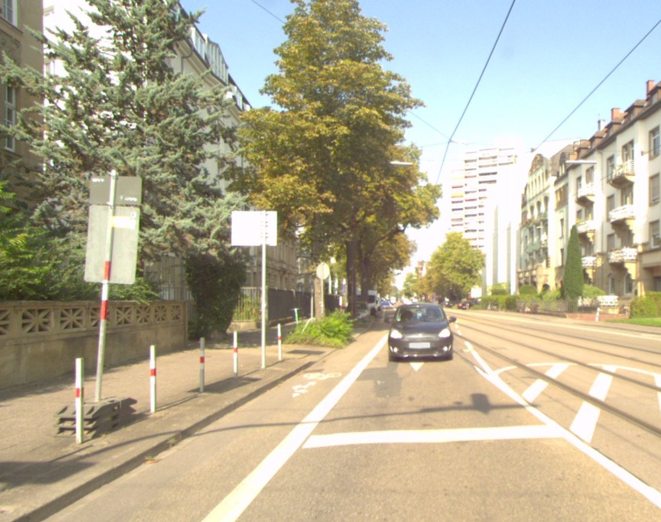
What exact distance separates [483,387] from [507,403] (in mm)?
1479

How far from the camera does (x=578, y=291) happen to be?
36.0 m

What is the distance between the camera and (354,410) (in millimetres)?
7660

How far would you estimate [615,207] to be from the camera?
39771mm

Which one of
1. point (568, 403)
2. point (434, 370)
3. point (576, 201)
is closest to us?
point (568, 403)

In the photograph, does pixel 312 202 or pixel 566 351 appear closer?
pixel 566 351

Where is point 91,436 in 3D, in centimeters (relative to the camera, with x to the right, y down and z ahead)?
(-249, 192, 588)

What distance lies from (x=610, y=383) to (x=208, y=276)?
13284 mm

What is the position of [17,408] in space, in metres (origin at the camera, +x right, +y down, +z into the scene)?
(-4.37, 2.19, 8.15)

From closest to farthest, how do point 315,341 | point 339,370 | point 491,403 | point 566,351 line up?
point 491,403 → point 339,370 → point 566,351 → point 315,341

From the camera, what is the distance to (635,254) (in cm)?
3498

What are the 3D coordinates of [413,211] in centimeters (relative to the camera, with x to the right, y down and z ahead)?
(625, -346, 3522)

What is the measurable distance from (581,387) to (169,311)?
1103 cm

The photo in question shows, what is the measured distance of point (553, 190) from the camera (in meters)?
55.8

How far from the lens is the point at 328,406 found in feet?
26.9

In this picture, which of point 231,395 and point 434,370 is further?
point 434,370

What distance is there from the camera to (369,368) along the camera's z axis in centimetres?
1224

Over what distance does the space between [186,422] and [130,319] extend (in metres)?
6.13

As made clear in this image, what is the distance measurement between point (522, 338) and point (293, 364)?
31.8ft

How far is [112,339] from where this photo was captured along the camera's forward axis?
11.8m

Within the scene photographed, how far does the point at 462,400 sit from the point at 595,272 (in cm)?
4206

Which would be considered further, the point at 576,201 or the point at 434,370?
the point at 576,201

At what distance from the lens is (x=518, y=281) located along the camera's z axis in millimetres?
64668
